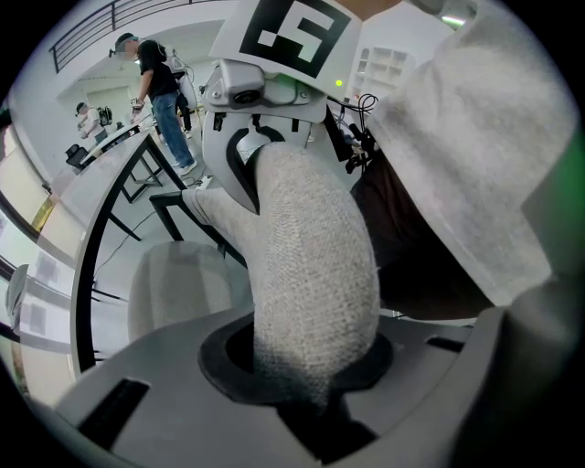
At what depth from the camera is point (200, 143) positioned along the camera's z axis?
1944 mm

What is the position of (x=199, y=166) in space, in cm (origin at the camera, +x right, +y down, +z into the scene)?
(-118.7, -86.6, 148.3)

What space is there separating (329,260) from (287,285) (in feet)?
0.168

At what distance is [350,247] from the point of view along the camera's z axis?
13.7cm

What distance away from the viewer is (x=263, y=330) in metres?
0.107

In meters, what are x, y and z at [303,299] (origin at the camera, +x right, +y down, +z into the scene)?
(0.010, 0.053, 0.105)

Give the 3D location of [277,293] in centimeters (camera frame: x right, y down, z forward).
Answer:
(-1.2, 5.0, 10.8)

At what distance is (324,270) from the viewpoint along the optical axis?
134 millimetres

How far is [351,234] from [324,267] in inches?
1.78

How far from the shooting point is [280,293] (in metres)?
0.108

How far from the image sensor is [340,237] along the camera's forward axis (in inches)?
5.34

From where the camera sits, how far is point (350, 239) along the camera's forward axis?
138 mm

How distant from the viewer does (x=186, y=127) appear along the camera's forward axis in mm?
1946

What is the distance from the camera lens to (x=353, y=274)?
0.438ft
